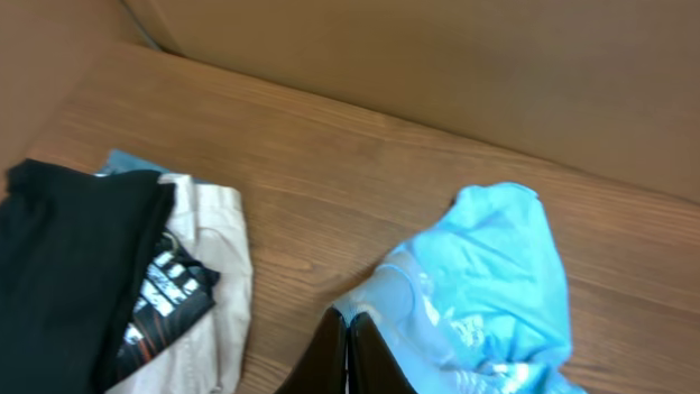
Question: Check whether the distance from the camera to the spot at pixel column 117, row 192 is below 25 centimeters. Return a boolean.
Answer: False

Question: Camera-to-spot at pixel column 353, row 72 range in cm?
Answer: 51.5

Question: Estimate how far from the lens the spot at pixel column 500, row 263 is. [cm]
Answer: 43.2

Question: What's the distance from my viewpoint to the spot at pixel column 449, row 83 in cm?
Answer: 46.9

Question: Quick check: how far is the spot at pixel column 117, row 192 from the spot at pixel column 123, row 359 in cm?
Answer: 16.3

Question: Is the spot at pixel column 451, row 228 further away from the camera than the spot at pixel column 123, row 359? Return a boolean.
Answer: True

